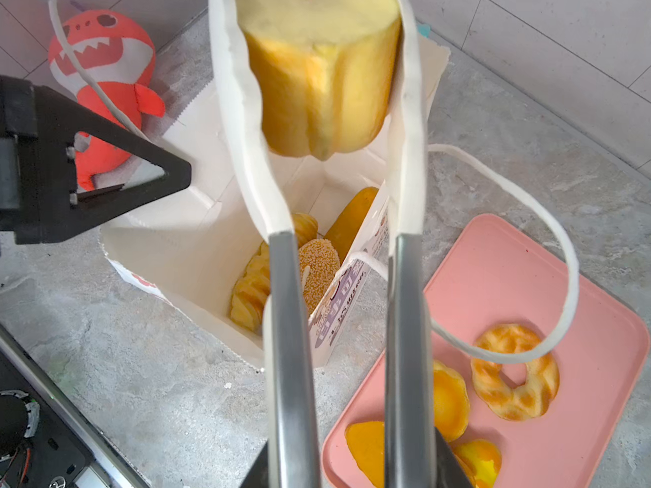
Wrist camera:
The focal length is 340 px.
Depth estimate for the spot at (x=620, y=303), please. Depth: 15.9in.
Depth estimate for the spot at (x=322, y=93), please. Depth: 3.8in.
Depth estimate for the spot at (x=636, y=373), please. Depth: 15.0in.
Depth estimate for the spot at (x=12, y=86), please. Depth: 6.0in.
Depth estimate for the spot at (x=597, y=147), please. Depth: 18.9in.
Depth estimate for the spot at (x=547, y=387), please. Depth: 14.5in.
